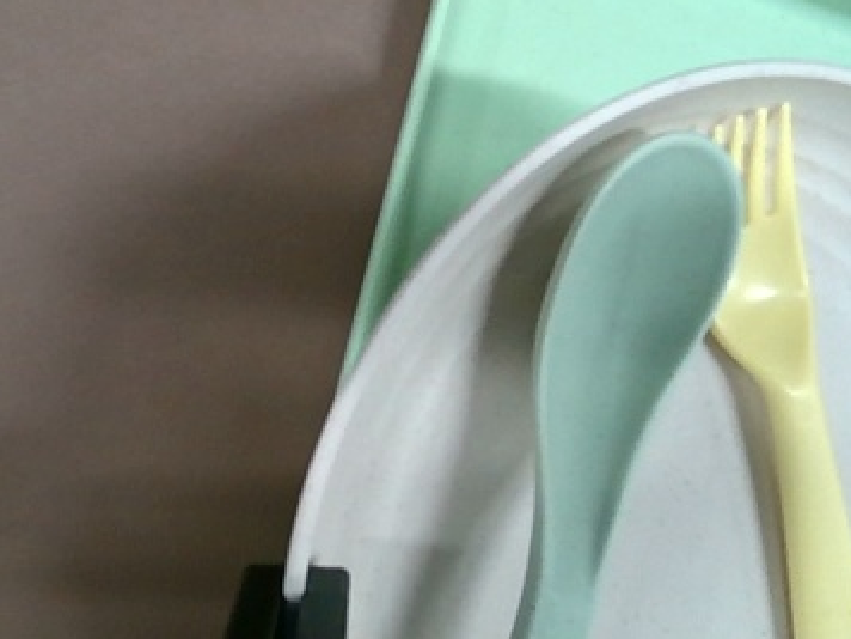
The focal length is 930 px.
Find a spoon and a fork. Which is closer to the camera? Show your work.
Spoon: pixel (644, 262), depth ≈ 17.0 cm
Fork: pixel (761, 326), depth ≈ 19.4 cm
Comparison: 17.0 < 19.4
Closer to the camera: spoon
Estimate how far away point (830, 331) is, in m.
0.208
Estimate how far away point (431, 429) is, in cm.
17.8
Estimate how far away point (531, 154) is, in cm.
16.1
